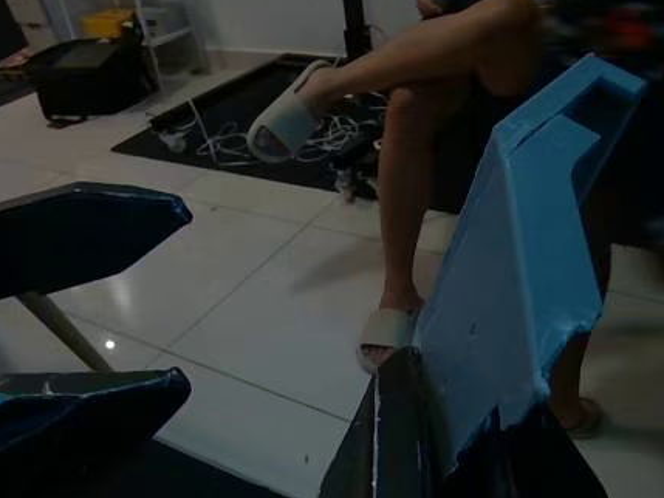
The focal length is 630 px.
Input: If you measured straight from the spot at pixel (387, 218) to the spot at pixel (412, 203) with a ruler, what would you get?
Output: 59 millimeters.
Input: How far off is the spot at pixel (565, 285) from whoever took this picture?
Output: 62 millimeters.
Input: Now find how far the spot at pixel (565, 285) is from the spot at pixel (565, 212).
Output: 11 millimeters.
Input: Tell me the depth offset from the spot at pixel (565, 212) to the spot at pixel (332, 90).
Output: 1146 millimeters.
